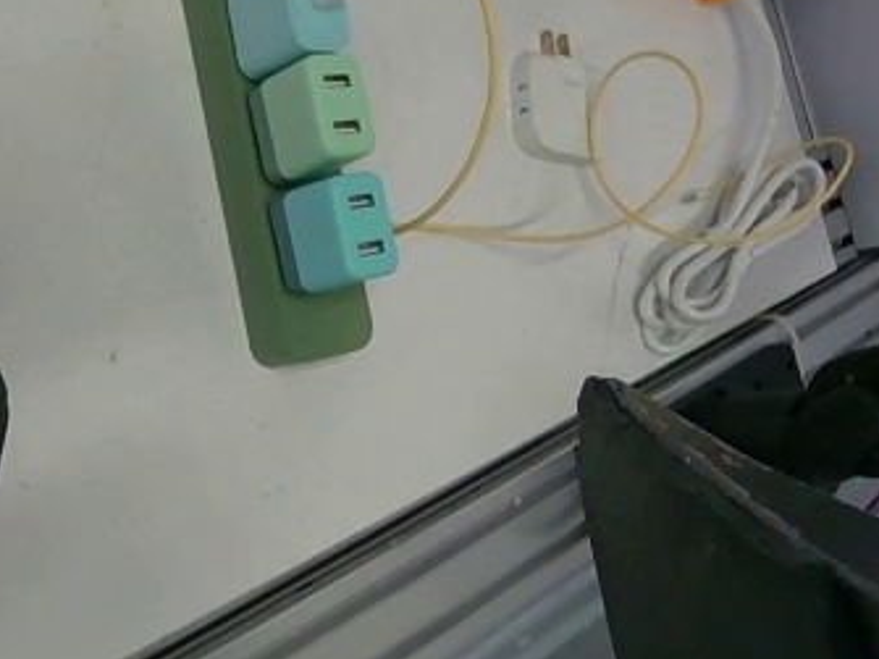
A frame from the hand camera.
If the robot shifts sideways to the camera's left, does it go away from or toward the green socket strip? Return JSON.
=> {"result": "toward"}
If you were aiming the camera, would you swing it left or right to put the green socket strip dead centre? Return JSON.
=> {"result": "left"}
